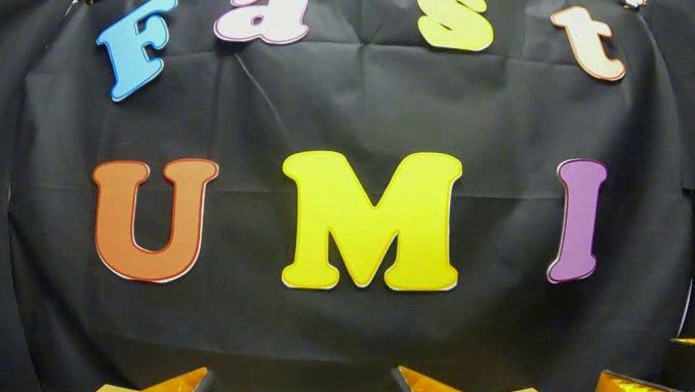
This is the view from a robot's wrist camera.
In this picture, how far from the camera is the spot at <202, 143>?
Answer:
464 millimeters
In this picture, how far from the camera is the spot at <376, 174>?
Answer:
490 millimeters
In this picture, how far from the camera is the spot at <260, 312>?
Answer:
450 millimeters
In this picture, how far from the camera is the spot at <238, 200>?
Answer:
464 millimeters
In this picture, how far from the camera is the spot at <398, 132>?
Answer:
499 millimeters
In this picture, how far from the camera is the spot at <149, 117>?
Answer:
456 millimeters
